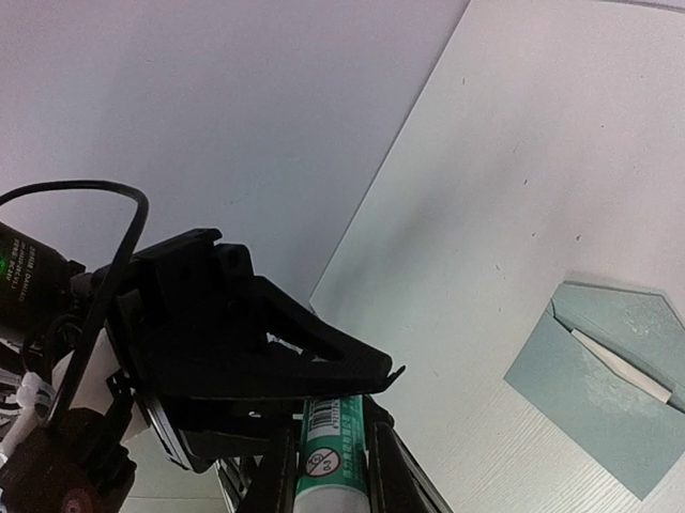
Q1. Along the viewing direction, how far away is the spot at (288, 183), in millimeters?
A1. 612 mm

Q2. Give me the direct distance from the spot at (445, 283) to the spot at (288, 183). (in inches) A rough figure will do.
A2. 12 in

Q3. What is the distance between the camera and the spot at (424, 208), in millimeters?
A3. 559 mm

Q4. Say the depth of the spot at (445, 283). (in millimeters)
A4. 493 mm

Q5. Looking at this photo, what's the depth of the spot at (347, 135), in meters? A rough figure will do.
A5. 0.61 m

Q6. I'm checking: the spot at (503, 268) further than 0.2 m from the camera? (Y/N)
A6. Y

